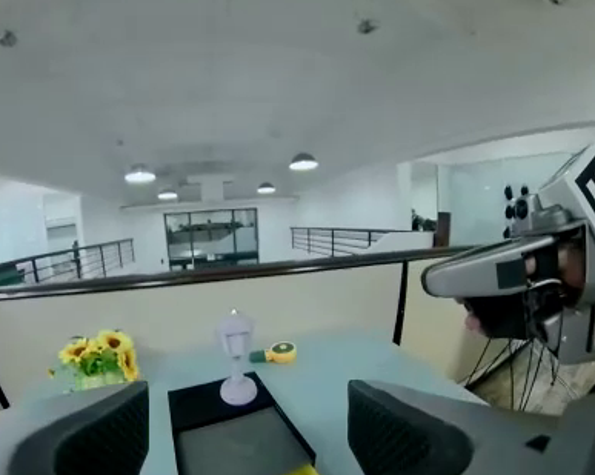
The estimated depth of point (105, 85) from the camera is 97.7 in.
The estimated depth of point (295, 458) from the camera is 10.6 in.
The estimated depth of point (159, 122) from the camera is 152.0 in.
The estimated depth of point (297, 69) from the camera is 128.2 in.
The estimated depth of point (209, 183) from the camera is 243.9 in.
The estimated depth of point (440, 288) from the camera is 6.8 in.
